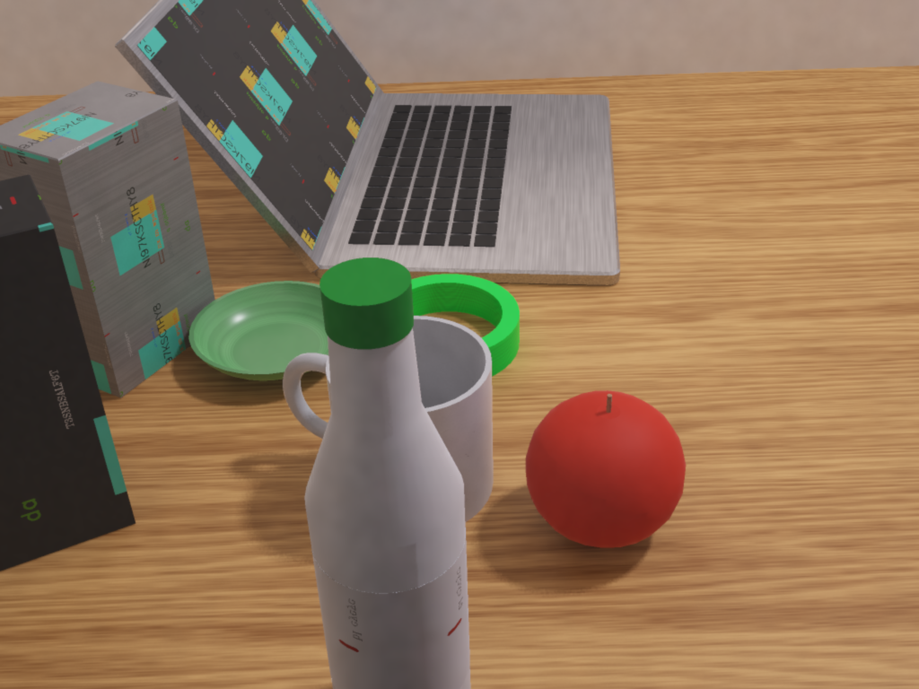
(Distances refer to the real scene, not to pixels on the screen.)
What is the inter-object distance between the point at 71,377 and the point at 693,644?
32.7 centimetres

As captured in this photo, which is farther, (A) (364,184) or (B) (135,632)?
(A) (364,184)

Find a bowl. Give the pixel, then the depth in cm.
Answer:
(260, 329), 73.6 cm

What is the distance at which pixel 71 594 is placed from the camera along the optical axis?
21.67 inches

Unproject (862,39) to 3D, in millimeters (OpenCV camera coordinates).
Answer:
(408, -309, 1088)

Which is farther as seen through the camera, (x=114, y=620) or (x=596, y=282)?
(x=596, y=282)

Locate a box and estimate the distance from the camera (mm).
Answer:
[118,222], 639 mm

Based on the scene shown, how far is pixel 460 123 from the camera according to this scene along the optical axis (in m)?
0.987

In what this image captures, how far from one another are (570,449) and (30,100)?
80.5cm

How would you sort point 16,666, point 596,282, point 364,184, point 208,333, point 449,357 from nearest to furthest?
1. point 16,666
2. point 449,357
3. point 208,333
4. point 596,282
5. point 364,184

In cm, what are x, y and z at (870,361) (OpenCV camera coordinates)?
(26.5, 1.1, 69.4)

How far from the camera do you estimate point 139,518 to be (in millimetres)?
594

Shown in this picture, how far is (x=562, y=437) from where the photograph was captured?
0.535 meters

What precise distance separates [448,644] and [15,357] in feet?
0.810

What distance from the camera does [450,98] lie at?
103.8 cm

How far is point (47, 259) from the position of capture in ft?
1.607

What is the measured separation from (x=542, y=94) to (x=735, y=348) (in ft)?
1.386

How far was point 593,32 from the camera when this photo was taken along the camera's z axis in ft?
3.540

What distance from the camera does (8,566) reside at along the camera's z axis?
1.852ft
